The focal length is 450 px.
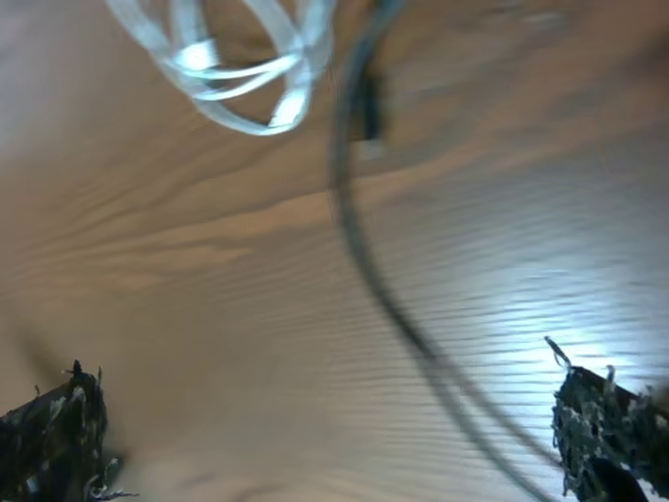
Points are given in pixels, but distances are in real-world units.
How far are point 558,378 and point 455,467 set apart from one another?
0.084 metres

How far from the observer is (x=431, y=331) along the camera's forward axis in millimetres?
217

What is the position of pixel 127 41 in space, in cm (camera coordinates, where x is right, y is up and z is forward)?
(-12.7, 12.9, 27.2)

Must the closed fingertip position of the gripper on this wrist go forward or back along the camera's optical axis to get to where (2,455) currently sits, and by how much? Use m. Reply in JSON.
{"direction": "back", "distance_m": 0.030}

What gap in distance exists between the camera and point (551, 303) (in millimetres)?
179

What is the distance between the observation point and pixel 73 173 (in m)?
0.371

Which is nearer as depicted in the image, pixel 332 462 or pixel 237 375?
pixel 332 462

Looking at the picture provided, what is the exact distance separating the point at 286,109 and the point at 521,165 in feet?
0.366

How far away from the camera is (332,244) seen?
23.4 centimetres

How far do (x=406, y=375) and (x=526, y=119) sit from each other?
0.137 m

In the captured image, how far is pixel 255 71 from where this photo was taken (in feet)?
0.730

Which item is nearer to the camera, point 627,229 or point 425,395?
point 627,229

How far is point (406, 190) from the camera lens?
198 millimetres

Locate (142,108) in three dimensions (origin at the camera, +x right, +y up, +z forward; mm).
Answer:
(-123, 92, 286)

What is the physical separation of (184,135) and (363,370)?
0.571 ft

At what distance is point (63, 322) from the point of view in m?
0.507

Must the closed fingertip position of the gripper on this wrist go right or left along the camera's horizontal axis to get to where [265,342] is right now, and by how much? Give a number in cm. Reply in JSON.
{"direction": "left", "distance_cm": 4.3}

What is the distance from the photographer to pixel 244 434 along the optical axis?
1.169 feet

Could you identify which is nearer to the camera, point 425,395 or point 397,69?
point 397,69

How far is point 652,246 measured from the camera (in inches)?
6.00

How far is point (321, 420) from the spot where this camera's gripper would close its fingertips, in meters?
0.210

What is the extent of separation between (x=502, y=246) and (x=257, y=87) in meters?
0.140

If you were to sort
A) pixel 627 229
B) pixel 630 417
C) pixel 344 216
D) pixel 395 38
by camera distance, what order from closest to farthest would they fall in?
pixel 630 417 → pixel 627 229 → pixel 395 38 → pixel 344 216

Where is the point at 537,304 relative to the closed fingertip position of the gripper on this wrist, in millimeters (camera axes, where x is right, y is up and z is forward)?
(84, 13, 87)

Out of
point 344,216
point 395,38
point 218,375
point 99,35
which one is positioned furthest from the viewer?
point 218,375

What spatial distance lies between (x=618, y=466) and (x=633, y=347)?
4.21 inches

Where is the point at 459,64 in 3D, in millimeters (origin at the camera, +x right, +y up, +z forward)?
(46, 69, 167)
